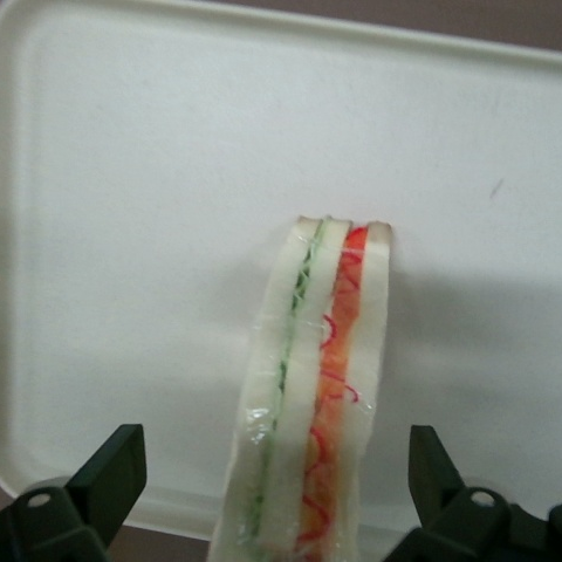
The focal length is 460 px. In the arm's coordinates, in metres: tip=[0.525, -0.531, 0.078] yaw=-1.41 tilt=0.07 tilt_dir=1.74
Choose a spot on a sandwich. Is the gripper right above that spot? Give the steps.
Sandwich: pixel (309, 404)
Where the gripper would land: (280, 432)
Offset right in the picture ≈ 0.011 m
Offset up in the picture ≈ 0.010 m
Picture right, in the arm's axes = (cos(yaw), sin(yaw)) = (cos(-1.41), sin(-1.41)) = (0.160, -0.987)
Picture up, in the arm's axes = (-sin(yaw), cos(yaw)) = (0.987, 0.160)
Move = offset right × picture right + offset up × picture up = 0.011 × (0.160, -0.987) + 0.010 × (0.987, 0.160) = (0.012, -0.009) m
New position = tip + move = (0.525, -0.531) + (0.012, -0.009) = (0.537, -0.540) m
Distance to move = √(0.012² + (-0.009)²) = 0.015 m
Lined up (within 0.02 m)? 0.015 < 0.02, so yes
